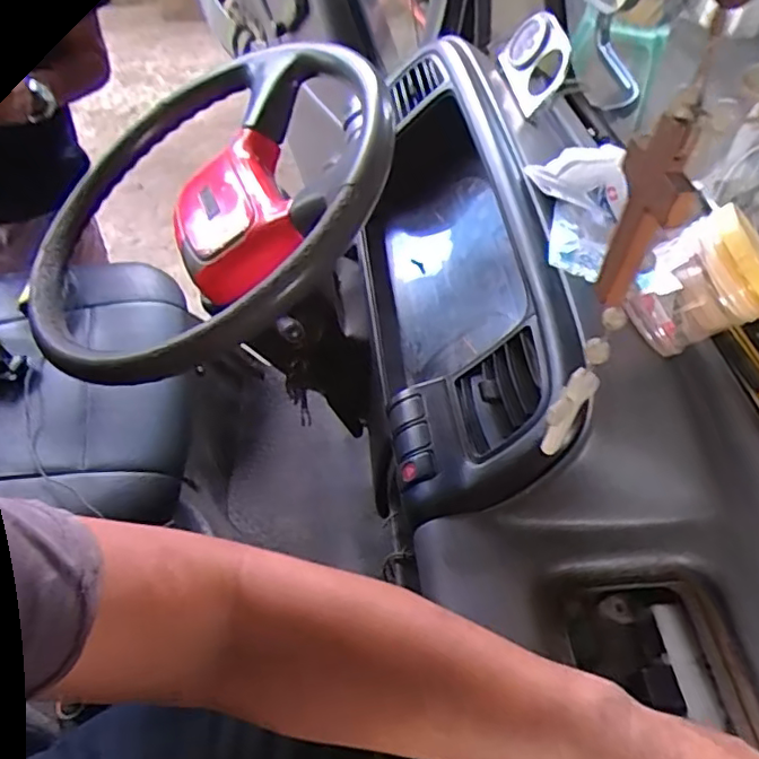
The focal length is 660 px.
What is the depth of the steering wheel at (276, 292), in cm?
65.2
